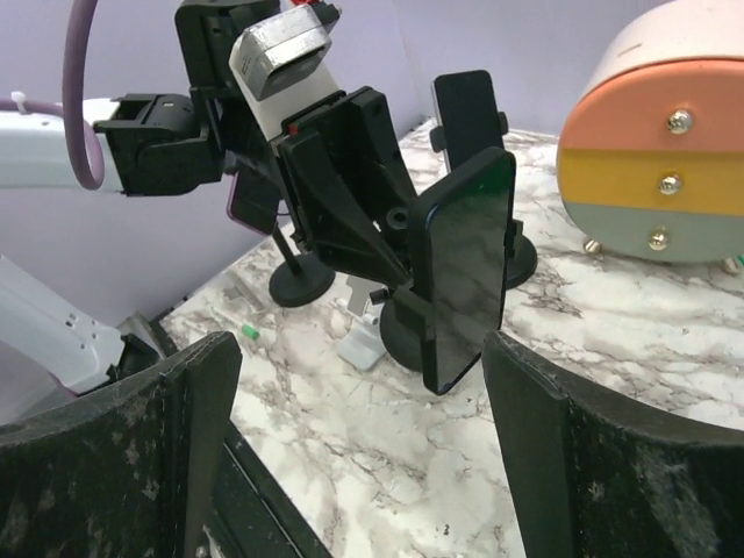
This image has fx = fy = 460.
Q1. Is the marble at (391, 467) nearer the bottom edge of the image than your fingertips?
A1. Yes.

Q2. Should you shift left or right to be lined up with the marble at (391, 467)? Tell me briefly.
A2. From the hand's current position, the marble at (391, 467) is to the right.

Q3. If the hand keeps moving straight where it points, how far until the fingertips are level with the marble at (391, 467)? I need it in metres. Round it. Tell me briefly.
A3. The axial distance from the jaws to the marble at (391, 467) is 0.08 m.

